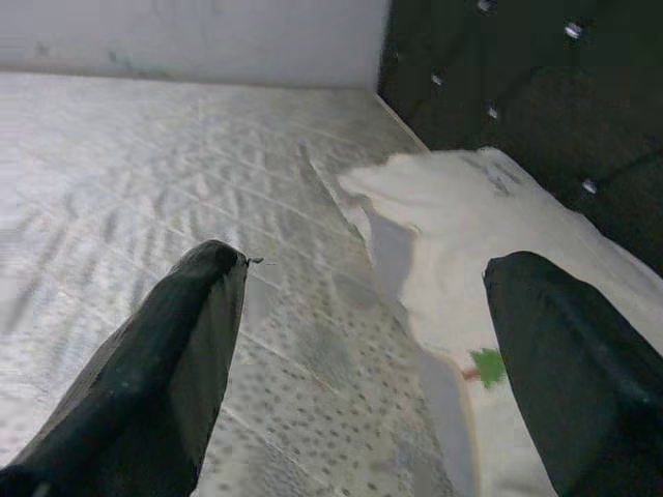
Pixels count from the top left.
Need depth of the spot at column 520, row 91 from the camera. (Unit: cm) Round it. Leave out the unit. 77
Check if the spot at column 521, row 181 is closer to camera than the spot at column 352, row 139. Yes
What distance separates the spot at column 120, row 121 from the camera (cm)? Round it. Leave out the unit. 103
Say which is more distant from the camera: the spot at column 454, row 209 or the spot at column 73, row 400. spot at column 454, row 209
